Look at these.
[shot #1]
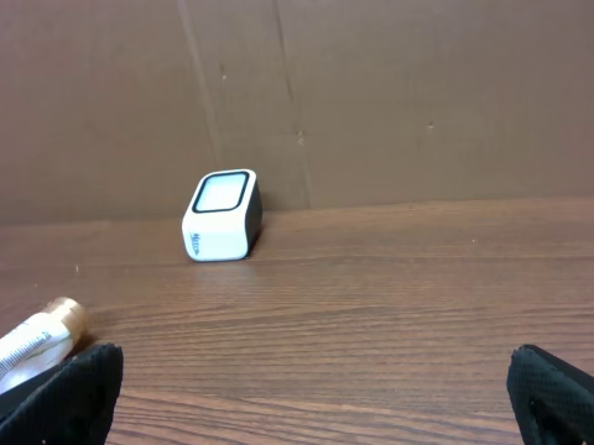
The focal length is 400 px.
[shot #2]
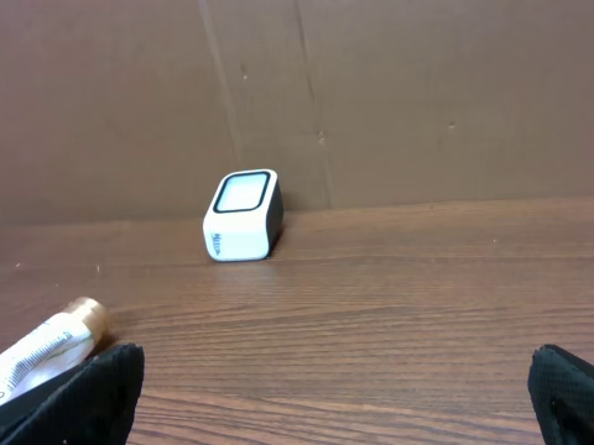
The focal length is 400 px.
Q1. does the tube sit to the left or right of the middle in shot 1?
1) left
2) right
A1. 1

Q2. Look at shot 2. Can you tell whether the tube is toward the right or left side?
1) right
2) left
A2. 2

